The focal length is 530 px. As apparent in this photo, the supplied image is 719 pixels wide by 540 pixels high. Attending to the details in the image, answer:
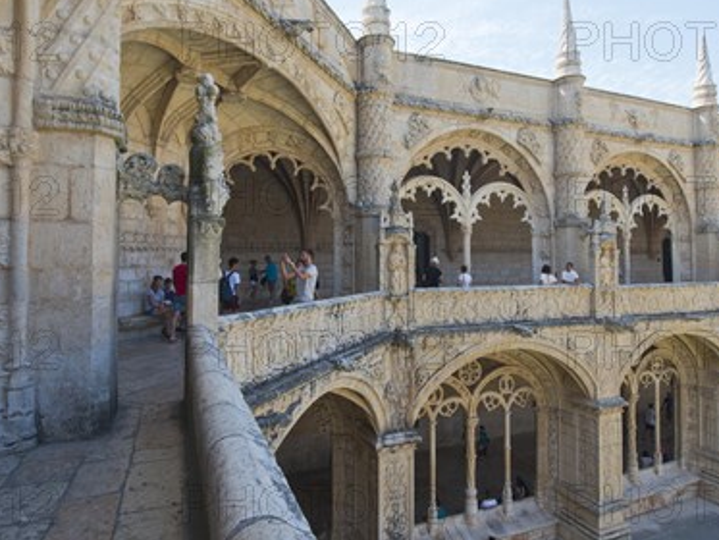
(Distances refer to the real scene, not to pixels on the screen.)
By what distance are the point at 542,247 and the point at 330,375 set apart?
336 inches

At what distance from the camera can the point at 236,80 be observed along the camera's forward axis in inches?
349

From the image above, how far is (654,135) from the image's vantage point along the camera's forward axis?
49.4 feet

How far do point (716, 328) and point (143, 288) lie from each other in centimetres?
1319

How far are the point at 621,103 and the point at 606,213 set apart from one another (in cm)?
559

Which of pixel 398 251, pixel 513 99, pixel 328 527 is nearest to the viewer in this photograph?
pixel 398 251

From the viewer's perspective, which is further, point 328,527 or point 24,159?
point 328,527

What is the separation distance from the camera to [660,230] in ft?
71.0

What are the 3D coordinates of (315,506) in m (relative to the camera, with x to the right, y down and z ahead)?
(-0.96, 5.17, 11.89)

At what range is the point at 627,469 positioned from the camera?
45.0 ft

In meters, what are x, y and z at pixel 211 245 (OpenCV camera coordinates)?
(-1.13, -0.19, 4.06)

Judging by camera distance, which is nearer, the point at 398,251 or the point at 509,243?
the point at 398,251

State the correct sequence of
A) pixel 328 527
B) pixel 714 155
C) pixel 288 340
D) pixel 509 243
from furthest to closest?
pixel 509 243 → pixel 714 155 → pixel 328 527 → pixel 288 340

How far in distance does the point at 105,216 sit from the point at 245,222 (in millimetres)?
11882

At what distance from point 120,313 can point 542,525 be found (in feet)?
31.8

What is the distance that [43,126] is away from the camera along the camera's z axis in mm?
4033

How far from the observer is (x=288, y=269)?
31.3 feet

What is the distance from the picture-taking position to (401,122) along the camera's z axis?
1205 cm

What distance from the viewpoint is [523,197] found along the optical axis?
13.4m

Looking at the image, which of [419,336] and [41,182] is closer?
[41,182]

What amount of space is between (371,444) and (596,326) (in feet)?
17.8

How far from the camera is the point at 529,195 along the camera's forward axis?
13675 millimetres

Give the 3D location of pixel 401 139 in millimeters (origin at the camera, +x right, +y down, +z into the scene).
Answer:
(988, -3011, 12054)
